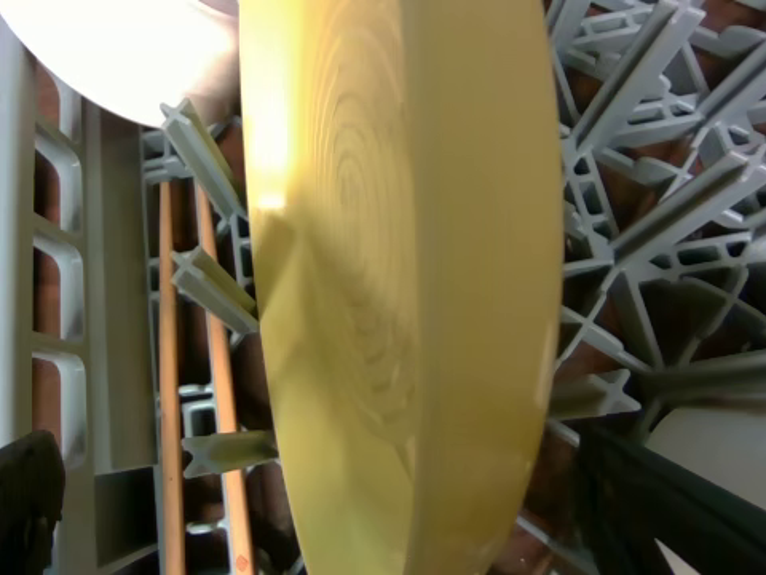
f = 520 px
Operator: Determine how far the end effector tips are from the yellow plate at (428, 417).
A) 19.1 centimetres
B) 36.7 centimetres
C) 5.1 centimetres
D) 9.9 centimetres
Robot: C
